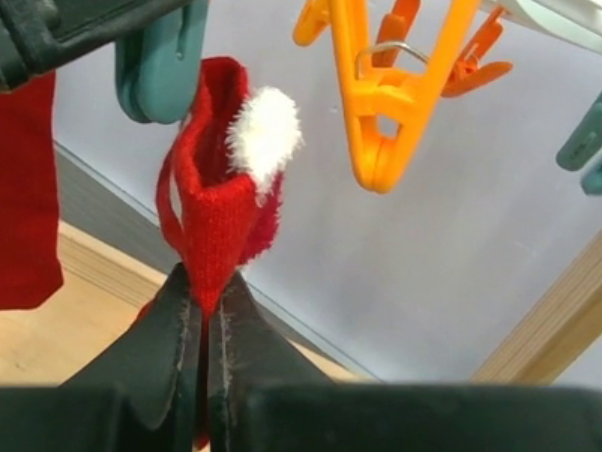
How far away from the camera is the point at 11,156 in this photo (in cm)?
28.8

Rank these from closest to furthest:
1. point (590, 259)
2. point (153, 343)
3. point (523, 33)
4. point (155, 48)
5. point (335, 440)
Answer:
point (335, 440) < point (153, 343) < point (155, 48) < point (590, 259) < point (523, 33)

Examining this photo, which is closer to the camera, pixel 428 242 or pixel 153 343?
pixel 153 343

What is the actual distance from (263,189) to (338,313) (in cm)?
58.6

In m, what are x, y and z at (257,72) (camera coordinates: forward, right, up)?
(0.618, -0.043, 0.147)

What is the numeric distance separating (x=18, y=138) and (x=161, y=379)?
240 millimetres

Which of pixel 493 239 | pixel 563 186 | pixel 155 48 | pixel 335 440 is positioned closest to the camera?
pixel 335 440

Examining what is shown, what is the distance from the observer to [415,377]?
68.8 centimetres

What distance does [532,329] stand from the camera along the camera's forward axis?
0.379 meters

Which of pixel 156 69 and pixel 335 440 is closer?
pixel 335 440

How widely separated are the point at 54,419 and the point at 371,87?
12.4 cm

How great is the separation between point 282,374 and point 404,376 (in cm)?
63.4

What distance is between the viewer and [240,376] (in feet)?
0.276

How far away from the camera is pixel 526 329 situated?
38.8 centimetres

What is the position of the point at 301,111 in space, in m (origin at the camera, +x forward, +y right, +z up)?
(0.614, -0.001, 0.108)

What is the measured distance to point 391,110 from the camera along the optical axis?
14.5 cm

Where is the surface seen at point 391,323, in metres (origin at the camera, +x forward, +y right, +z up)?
(0.674, 0.088, -0.098)

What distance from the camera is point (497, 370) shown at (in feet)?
1.302

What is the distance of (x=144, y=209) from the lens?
0.766m

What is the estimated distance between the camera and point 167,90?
0.139 meters

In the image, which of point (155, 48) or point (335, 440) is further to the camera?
point (155, 48)

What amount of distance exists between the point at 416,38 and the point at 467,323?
0.269 metres

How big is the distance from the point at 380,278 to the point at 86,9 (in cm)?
56.7
